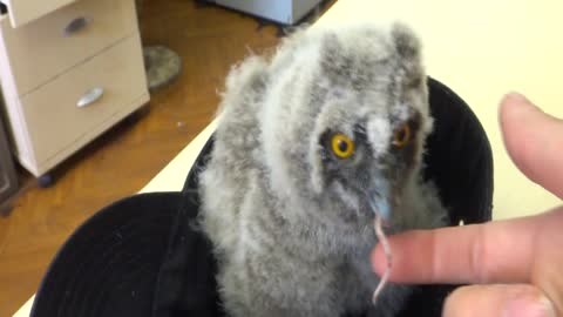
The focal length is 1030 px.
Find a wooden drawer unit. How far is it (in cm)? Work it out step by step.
Position in the image: (95, 96)
Edges: (29, 140), (141, 56)
Span in the image = √((141 − 29)² + (140 − 56)²) = 140 px
Real span ≈ 38.0 cm
Distance from the camera = focal length × real span ÷ span in the image = 1030 × 38.0 ÷ 140 = 279.6 cm
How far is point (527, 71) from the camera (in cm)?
153.5
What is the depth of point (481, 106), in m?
1.48
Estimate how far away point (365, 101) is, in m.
1.00
